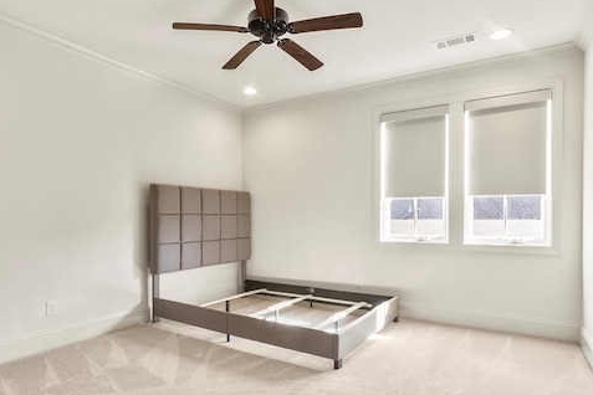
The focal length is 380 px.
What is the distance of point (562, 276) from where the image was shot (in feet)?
11.9

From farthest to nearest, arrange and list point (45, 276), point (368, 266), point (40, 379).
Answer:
point (368, 266)
point (45, 276)
point (40, 379)

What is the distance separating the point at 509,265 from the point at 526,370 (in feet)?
3.76

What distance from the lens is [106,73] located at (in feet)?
11.7

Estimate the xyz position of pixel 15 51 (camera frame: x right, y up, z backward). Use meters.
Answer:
(-2.22, 1.16, -2.86)

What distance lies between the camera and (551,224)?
12.1ft

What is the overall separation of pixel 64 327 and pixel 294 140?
10.8 ft

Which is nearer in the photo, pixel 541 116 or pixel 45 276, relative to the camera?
pixel 45 276

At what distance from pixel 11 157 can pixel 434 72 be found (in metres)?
4.02

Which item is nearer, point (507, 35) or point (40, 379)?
point (40, 379)

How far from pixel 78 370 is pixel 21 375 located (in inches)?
14.5

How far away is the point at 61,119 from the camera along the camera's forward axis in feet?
10.4

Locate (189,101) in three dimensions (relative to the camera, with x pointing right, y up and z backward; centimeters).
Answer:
(-131, 117, -456)

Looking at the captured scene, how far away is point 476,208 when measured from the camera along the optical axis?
4084 millimetres

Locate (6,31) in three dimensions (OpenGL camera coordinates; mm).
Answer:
(-2250, 1289, -2797)

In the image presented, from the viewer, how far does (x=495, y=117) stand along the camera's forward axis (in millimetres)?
3945

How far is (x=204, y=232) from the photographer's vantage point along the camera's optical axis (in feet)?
14.5

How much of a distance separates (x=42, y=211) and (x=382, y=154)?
11.4ft

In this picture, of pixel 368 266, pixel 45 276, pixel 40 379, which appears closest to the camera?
pixel 40 379

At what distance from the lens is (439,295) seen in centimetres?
413

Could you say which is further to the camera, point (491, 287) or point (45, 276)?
point (491, 287)

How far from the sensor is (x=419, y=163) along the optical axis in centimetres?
431

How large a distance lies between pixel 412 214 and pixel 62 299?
3.60 meters
